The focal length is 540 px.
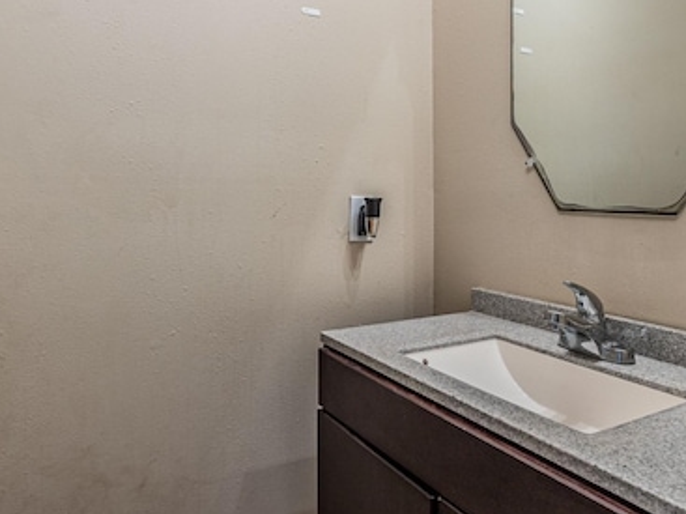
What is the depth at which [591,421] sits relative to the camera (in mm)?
1181

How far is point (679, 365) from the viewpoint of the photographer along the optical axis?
1.18 metres

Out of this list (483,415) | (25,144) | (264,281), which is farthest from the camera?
(264,281)

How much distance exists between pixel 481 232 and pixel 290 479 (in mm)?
879

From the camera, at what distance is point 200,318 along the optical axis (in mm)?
1411

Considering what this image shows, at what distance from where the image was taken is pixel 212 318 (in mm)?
1425

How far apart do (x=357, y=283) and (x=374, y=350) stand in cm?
42

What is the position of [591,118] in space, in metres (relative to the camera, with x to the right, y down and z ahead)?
(0.58, -0.33, 1.32)

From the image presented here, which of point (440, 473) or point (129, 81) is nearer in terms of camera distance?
point (440, 473)

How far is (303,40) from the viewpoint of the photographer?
1.46m

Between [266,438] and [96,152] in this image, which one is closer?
[96,152]

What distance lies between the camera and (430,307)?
5.86ft

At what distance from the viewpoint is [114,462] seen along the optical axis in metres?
1.35

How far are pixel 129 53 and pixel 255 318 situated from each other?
754 millimetres

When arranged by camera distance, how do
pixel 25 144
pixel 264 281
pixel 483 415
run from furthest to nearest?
pixel 264 281 > pixel 25 144 > pixel 483 415

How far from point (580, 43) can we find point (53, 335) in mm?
1431

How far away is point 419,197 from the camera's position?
172cm

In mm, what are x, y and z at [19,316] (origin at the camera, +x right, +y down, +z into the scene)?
(-736, 134, 1199)

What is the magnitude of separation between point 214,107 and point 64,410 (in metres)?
0.82

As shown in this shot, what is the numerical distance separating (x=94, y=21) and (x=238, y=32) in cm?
36

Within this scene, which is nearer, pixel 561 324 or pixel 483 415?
pixel 483 415

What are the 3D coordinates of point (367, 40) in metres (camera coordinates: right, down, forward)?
(0.07, -0.65, 1.57)

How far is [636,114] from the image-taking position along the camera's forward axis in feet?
4.05
